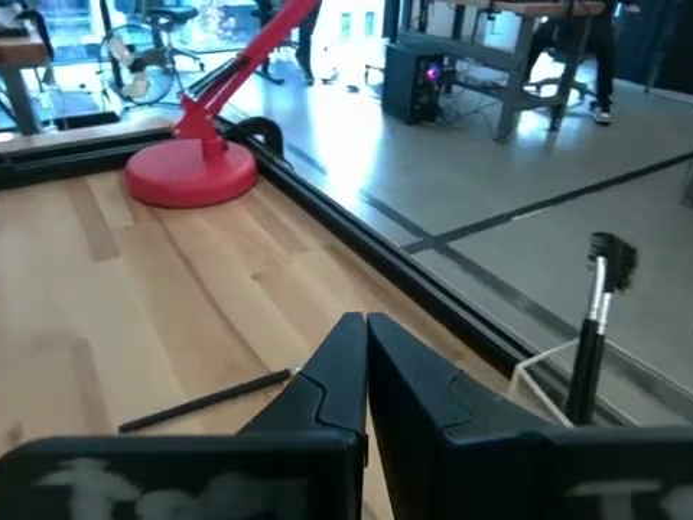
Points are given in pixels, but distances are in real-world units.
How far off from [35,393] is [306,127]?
3.194m

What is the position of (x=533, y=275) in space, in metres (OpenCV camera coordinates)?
(0.746, 0.060, 1.908)

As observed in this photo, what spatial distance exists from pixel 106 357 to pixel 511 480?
322 millimetres

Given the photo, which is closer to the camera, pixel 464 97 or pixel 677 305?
pixel 677 305

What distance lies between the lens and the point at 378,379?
90mm

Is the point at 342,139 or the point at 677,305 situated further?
the point at 342,139

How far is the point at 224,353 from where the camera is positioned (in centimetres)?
31.9

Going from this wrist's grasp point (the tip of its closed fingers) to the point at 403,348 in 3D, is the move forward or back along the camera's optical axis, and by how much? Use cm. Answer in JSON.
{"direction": "back", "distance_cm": 2.5}

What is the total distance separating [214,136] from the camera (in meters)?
0.523

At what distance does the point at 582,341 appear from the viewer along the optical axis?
0.226 metres

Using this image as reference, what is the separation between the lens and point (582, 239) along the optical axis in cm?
216.6

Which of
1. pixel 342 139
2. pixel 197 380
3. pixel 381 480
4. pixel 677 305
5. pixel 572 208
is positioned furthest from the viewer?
pixel 342 139

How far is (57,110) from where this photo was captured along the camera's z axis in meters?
1.745

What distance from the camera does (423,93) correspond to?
11.126ft

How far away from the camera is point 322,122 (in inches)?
134.27

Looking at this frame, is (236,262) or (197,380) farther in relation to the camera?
(236,262)

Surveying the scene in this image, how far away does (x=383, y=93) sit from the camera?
11.848 ft

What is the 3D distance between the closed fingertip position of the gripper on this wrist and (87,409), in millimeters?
242

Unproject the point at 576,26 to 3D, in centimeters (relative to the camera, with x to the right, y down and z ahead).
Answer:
(154.1, -156.2, 317.1)

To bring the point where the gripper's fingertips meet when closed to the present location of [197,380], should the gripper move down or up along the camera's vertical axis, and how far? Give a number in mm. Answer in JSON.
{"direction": "down", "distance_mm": 60}

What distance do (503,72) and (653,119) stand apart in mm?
1289

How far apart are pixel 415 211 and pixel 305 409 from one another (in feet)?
7.530

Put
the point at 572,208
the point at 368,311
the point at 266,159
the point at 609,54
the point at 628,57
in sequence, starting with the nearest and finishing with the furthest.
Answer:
the point at 368,311, the point at 266,159, the point at 572,208, the point at 609,54, the point at 628,57

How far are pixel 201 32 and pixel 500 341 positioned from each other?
4.589m

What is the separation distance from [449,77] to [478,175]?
3.768 ft

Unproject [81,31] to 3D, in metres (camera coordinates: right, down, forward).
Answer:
(-2.088, -1.803, 3.570)

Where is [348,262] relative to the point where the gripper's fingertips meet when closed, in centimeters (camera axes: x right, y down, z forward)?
(-0.5, -1.6, 31.0)
